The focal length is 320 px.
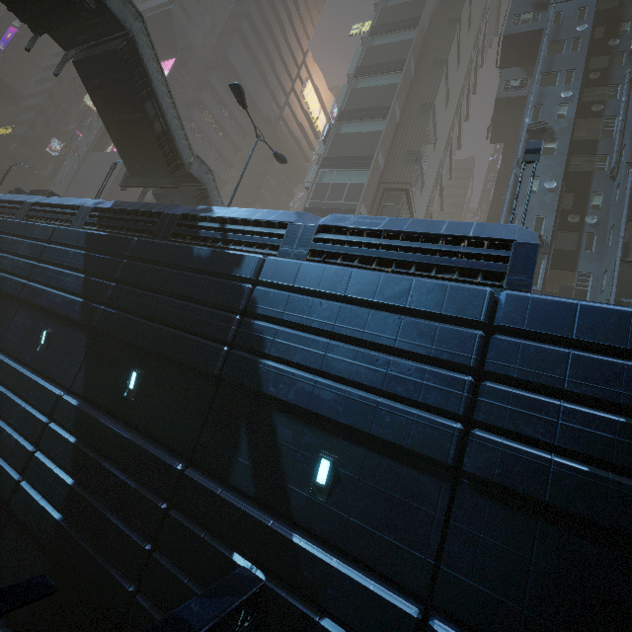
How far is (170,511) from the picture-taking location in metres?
7.73

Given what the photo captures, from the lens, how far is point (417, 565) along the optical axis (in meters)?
5.69

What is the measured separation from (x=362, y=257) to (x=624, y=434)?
241 inches

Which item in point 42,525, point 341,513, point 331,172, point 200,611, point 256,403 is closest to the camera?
point 200,611

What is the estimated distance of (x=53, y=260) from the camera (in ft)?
44.8

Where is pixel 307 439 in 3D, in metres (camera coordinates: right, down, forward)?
(-0.19, 2.81, 7.16)

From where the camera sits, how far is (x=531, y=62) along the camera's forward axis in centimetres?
2866

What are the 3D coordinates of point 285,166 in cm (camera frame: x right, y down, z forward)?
(-563, -2798, 5909)

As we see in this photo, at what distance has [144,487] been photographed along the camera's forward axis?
832 centimetres

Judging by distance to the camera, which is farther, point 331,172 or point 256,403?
point 331,172

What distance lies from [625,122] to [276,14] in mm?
50540

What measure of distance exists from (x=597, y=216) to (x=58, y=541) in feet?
99.5

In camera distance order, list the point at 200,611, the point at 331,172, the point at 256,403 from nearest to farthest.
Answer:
the point at 200,611, the point at 256,403, the point at 331,172

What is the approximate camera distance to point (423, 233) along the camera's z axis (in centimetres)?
802

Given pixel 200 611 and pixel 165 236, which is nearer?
pixel 200 611

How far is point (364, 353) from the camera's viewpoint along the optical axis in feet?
23.2

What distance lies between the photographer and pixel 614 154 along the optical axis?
20.4 metres

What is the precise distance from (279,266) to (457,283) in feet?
15.0

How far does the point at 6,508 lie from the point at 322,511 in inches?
434

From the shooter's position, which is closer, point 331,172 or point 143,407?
point 143,407

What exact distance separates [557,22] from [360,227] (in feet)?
101

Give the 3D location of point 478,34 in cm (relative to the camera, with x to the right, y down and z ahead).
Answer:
(2395, -4157, 4659)

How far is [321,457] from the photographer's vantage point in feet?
22.4
